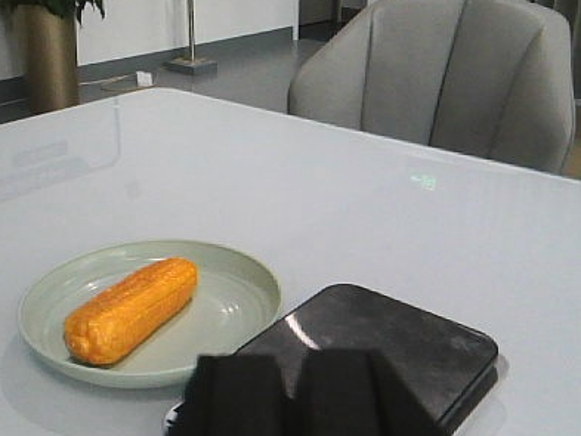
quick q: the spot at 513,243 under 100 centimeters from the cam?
Yes
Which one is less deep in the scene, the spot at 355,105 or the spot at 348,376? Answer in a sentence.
In this photo, of the spot at 355,105 and the spot at 348,376, the one closer to the camera is the spot at 348,376.
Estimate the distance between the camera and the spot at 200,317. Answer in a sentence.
The camera sees the spot at 200,317 at a depth of 56.8 centimeters.
